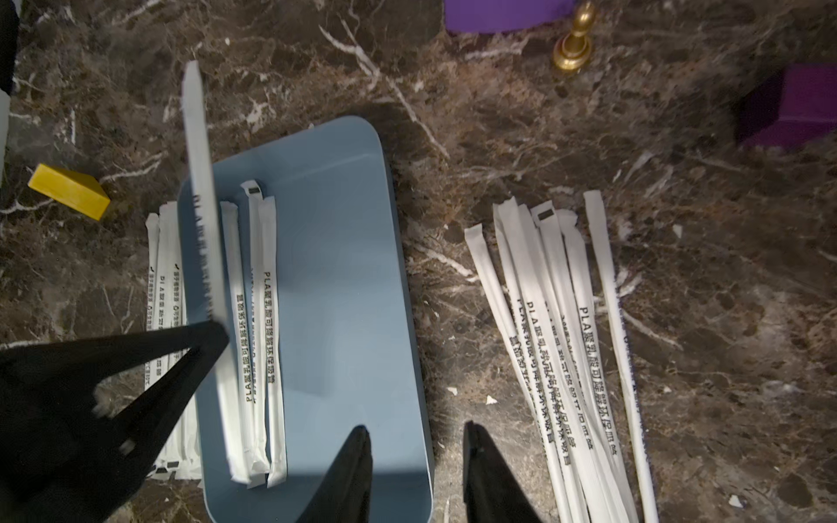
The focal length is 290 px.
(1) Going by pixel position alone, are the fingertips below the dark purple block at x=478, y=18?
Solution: yes
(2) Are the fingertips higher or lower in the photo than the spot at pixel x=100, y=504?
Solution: higher
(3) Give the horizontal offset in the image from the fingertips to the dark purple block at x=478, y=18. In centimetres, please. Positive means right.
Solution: 4.2
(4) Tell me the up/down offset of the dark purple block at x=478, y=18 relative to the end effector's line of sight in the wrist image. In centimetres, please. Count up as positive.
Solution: 14.2
